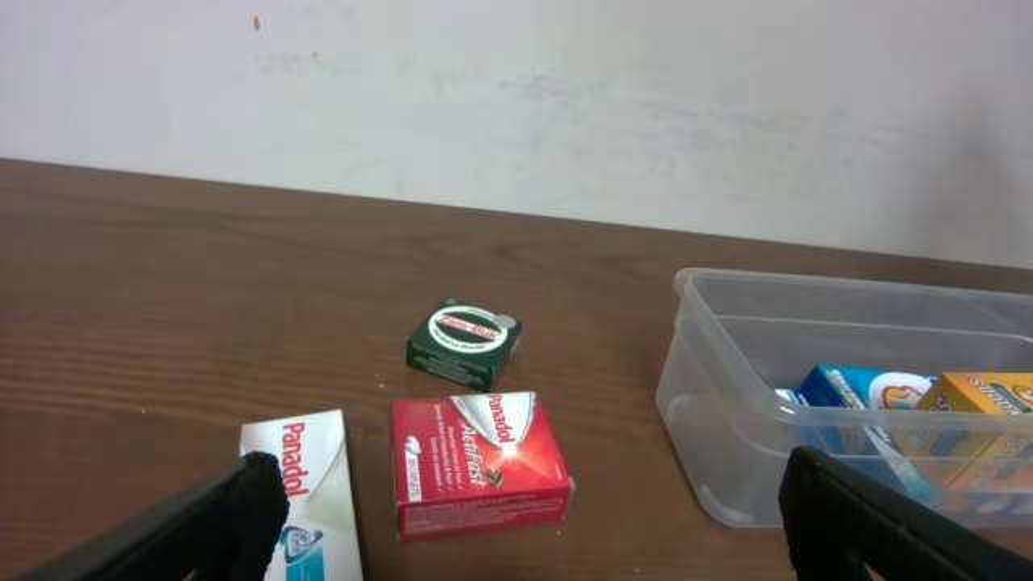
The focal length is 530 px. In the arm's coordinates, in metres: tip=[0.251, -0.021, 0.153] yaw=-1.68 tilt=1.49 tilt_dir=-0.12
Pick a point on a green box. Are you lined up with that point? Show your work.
Green box: at (460, 346)
Where the gripper would land if lowered straight down: below the picture
Offset right in the picture ≈ -0.018 m
Offset up in the picture ≈ 0.223 m
Picture right, in the arm's axes = (cos(yaw), sin(yaw)) = (cos(-1.68), sin(-1.68)) = (-0.109, -0.994)
Picture up, in the arm's axes = (-sin(yaw), cos(yaw)) = (0.994, -0.109)
Move = offset right × picture right + offset up × picture up = -0.018 × (-0.109, -0.994) + 0.223 × (0.994, -0.109) = (0.224, -0.006) m
New position = tip + move = (0.251, -0.021) + (0.224, -0.006) = (0.475, -0.027) m
Length of the move = √(0.224² + (-0.006)²) = 0.224 m
Lined up (within 0.02 m)? 0.224 ≥ 0.02, so no
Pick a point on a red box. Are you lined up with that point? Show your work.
Red box: at (481, 478)
Where the gripper would land if lowered straight down: below the picture
Offset right in the picture ≈ 0.004 m
Offset up in the picture ≈ 0.112 m
Picture right, in the arm's axes = (cos(yaw), sin(yaw)) = (cos(-1.68), sin(-1.68)) = (-0.109, -0.994)
Picture up, in the arm's axes = (-sin(yaw), cos(yaw)) = (0.994, -0.109)
Move = offset right × picture right + offset up × picture up = 0.004 × (-0.109, -0.994) + 0.112 × (0.994, -0.109) = (0.111, -0.016) m
New position = tip + move = (0.251, -0.021) + (0.111, -0.016) = (0.362, -0.037) m
Length of the move = √(0.111² + (-0.016)²) = 0.112 m
Lined up (within 0.02 m)? 0.112 ≥ 0.02, so no
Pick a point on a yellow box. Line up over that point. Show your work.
Yellow box: at (962, 392)
Where the gripper would land if lowered straight down: below the picture
Offset right in the picture ≈ 0.263 m
Offset up in the picture ≈ 0.157 m
Picture right, in the arm's axes = (cos(yaw), sin(yaw)) = (cos(-1.68), sin(-1.68)) = (-0.109, -0.994)
Picture up, in the arm's axes = (-sin(yaw), cos(yaw)) = (0.994, -0.109)
Move = offset right × picture right + offset up × picture up = 0.263 × (-0.109, -0.994) + 0.157 × (0.994, -0.109) = (0.127, -0.279) m
New position = tip + move = (0.251, -0.021) + (0.127, -0.279) = (0.378, -0.300) m
Length of the move = √(0.127² + (-0.279)²) = 0.307 m
Already lined up (within 0.02 m)? 0.307 ≥ 0.02, so no
